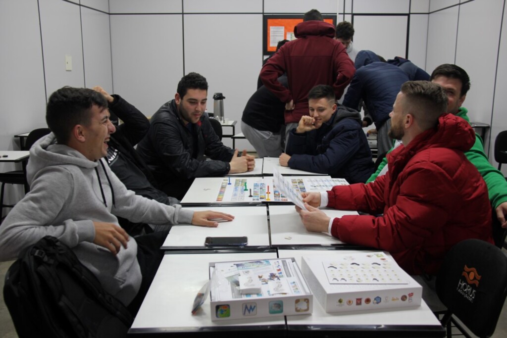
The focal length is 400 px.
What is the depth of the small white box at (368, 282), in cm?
105.9
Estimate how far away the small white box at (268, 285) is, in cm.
101.0
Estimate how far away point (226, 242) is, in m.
1.47
